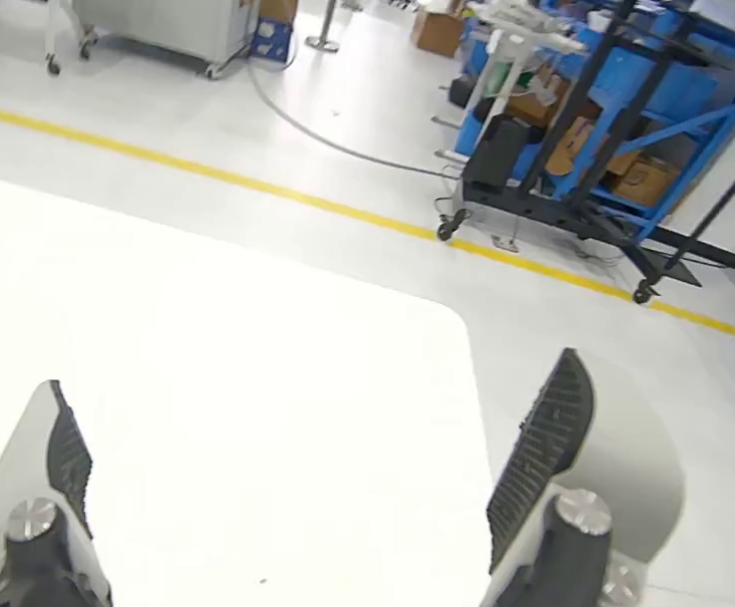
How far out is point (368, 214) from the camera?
7.315 ft

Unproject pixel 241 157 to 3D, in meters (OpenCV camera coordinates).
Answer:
(-0.583, -0.707, 2.300)

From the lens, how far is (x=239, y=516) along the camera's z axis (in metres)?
0.274

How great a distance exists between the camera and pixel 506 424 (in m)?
1.436

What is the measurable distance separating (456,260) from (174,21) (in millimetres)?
2290

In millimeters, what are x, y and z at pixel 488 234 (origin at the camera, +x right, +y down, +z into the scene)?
(557, -313, 2358)

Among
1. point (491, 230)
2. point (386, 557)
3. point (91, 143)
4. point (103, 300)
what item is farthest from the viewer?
point (491, 230)

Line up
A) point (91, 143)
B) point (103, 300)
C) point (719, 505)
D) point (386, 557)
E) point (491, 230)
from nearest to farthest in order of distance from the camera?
point (386, 557), point (103, 300), point (719, 505), point (91, 143), point (491, 230)

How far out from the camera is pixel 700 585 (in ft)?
4.035

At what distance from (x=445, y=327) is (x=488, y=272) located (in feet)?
5.444

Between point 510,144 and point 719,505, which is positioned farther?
point 510,144

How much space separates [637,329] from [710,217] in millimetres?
902

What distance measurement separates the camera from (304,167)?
242.8cm

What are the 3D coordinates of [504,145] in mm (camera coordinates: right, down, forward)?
(600, -683, 2292)

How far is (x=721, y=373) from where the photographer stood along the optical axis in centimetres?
206.6

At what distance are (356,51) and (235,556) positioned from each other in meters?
5.110

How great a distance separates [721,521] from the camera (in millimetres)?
1430

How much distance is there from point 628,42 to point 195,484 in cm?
234.0

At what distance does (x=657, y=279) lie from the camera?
2271mm

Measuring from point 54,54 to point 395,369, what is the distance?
285.0 centimetres

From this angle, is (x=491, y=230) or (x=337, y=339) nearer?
(x=337, y=339)

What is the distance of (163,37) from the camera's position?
288.9 cm

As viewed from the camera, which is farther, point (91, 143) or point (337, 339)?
point (91, 143)
